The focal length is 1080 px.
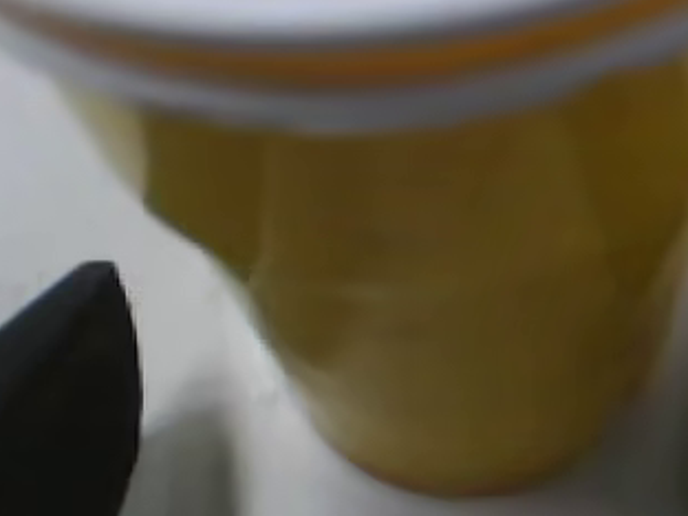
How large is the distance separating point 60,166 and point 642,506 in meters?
0.091

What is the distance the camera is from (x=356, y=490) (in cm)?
12.5

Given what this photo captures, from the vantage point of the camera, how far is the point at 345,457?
0.126 m

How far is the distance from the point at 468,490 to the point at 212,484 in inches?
1.15

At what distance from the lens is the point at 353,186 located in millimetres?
63

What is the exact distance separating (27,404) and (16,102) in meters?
0.080

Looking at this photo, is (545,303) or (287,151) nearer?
(287,151)

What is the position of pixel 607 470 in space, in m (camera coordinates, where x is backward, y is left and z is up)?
(-0.121, -0.029, -0.023)

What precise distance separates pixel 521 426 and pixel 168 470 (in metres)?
0.045

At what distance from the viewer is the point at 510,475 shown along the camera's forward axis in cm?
11.7

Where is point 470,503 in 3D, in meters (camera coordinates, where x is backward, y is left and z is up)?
(-0.122, -0.014, -0.027)

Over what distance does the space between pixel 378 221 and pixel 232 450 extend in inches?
2.75

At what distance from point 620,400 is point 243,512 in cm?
4.3

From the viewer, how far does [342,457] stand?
127 mm

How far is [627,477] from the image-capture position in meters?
0.121

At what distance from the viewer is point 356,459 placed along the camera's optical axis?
0.407 feet

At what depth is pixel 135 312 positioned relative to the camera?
0.467ft

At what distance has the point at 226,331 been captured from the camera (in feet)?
0.455

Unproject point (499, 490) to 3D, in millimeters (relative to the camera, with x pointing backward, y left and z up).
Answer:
(-121, -17, -25)
